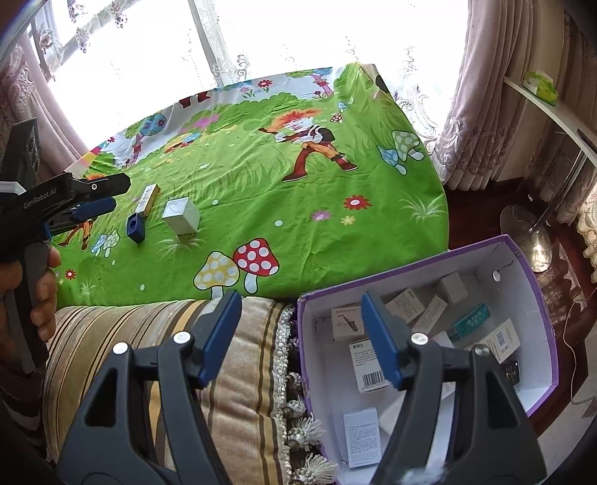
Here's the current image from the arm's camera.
Query: Is it the spot at pixel (151, 182) or the spot at pixel (437, 187) that's closer to the camera?
Result: the spot at pixel (437, 187)
Query: Tell me how far into the scene the striped cushion located at (149, 335) sits, measured from the camera. Measure in centimetres.
Result: approx. 16.1 centimetres
Query: Does the photo show a cube?
Result: yes
Query: Give the pixel coordinates of the purple box.
Result: (410, 272)
